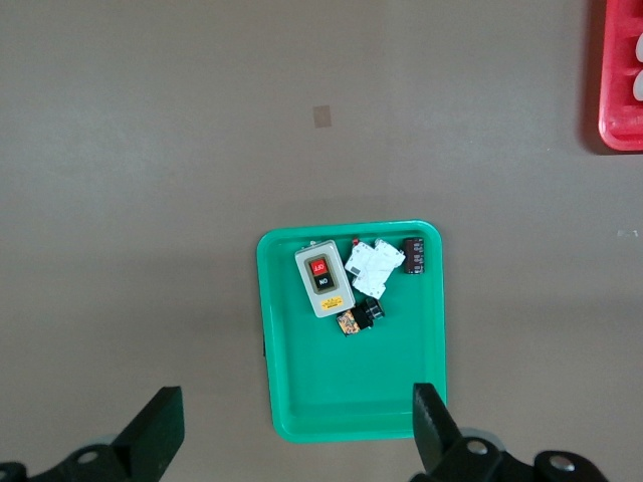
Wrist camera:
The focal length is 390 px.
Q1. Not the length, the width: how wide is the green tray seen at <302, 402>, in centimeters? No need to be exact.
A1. 27cm

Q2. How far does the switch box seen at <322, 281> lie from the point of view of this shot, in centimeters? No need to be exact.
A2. 54cm

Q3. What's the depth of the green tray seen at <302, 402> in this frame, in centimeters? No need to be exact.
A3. 62cm

